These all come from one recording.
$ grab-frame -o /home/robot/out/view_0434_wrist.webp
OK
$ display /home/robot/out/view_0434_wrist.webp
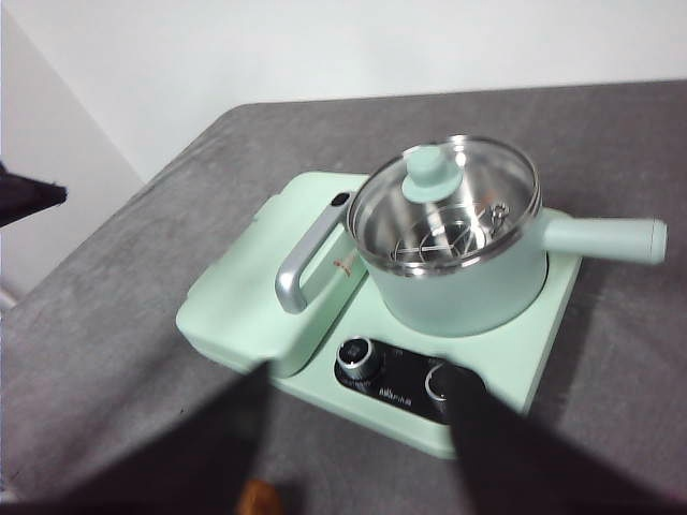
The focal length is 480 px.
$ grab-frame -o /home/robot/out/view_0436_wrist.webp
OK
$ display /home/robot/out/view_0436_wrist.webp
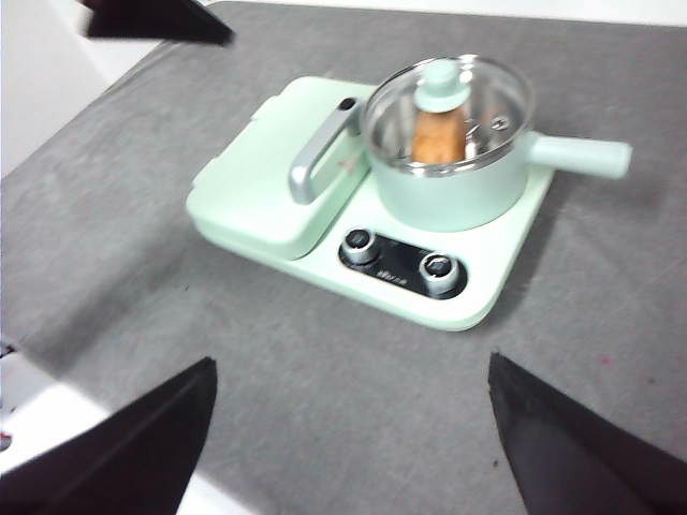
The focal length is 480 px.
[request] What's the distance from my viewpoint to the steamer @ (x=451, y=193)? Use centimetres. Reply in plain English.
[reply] About 43.2 cm from the camera.
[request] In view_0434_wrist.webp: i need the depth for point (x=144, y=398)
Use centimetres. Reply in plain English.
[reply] It's about 56.4 cm away.
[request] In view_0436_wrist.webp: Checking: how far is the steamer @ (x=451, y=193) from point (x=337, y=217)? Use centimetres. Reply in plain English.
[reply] approx 13.9 cm
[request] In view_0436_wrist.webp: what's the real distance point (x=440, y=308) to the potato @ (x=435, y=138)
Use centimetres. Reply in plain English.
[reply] Straight line: 15.5 cm.
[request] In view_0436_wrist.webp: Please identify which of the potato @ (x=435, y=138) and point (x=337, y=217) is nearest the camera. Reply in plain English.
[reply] That would be the potato @ (x=435, y=138).
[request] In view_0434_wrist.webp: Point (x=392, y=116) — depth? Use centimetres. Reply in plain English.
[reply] Depth: 81.4 cm.
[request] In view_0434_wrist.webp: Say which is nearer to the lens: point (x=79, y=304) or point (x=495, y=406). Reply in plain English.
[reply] The closer one is point (x=495, y=406).
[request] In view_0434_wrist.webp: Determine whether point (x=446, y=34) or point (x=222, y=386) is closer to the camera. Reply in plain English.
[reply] Point (x=222, y=386) is closest.
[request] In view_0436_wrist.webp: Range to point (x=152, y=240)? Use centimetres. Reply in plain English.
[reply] It's about 64.7 cm away.
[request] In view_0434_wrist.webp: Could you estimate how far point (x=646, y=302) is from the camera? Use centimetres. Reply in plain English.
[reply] Point (x=646, y=302) sits about 42.7 cm away.
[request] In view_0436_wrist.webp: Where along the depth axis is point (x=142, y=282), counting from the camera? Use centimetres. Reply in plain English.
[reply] About 60.8 cm from the camera.
